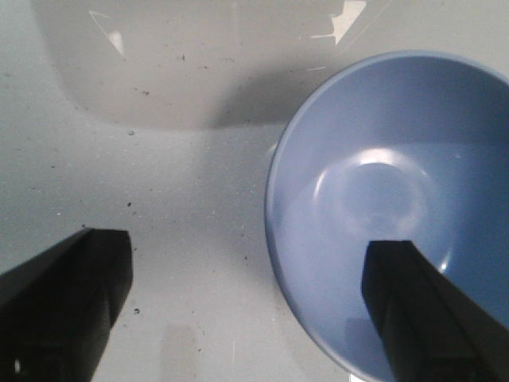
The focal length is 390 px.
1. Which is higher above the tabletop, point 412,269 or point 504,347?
point 504,347
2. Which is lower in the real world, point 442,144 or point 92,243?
point 442,144
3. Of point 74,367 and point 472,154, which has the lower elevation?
point 472,154
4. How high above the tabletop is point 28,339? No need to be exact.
5 inches
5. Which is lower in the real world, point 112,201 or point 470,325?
point 112,201
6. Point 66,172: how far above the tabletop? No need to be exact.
0 inches
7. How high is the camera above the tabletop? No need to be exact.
8 inches
